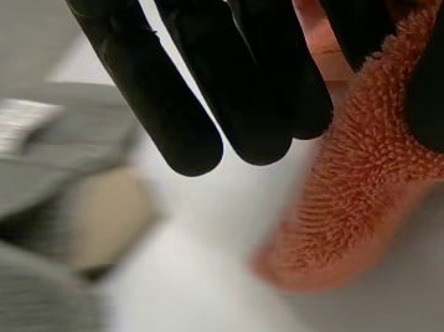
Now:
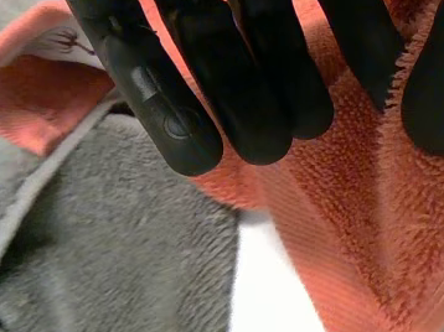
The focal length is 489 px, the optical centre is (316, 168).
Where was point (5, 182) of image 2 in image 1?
out of view
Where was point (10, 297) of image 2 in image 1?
out of view
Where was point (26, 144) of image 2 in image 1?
out of view
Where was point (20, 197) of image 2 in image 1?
out of view
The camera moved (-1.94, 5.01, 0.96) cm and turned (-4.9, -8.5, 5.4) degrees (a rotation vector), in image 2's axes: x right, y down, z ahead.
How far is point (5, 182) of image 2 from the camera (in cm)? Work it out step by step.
Same point in image 1: out of view, so can't triangulate
Depth by eye ≈ 21.0 cm
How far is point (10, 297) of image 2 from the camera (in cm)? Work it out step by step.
Same point in image 1: out of view, so can't triangulate
Depth by eye ≈ 20.3 cm
